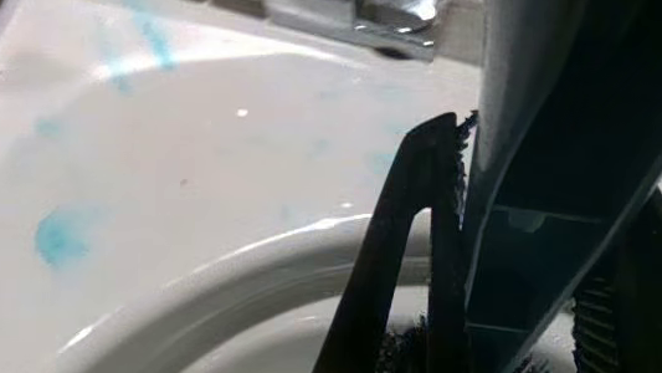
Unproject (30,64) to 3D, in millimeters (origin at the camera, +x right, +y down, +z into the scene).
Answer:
(-94, -39, 265)

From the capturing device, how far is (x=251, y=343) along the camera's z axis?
279mm

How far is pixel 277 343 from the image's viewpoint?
0.284 metres

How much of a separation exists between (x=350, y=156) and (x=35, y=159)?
96mm

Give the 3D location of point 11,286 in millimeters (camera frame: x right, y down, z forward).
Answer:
(-91, 29, 243)

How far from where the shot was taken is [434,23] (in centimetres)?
24.3

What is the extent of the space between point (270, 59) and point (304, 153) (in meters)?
0.035

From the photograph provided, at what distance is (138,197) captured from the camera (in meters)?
0.248

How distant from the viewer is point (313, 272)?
10.07 inches

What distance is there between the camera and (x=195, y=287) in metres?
0.241

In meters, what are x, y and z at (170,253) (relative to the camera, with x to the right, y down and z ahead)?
(-0.046, 0.019, 0.243)

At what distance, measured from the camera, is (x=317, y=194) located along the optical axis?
24.4 centimetres

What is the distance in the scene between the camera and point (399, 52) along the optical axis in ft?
0.844

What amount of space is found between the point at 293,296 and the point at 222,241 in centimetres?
3.6

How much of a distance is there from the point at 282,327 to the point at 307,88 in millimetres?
83

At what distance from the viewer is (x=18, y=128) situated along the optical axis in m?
0.258

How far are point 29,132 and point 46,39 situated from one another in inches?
1.27
